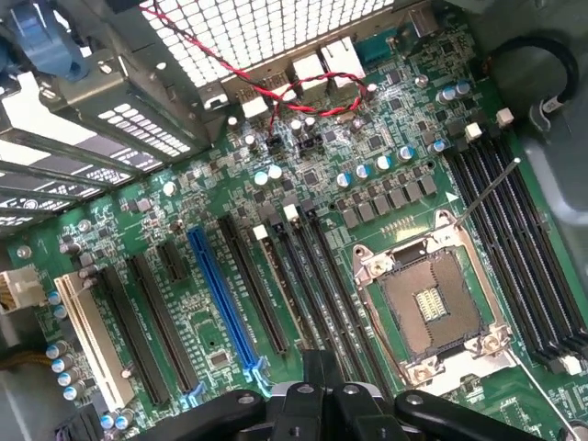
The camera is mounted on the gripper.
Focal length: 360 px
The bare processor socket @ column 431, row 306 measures 0.048 metres across.
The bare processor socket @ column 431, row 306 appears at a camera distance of 0.226 metres.
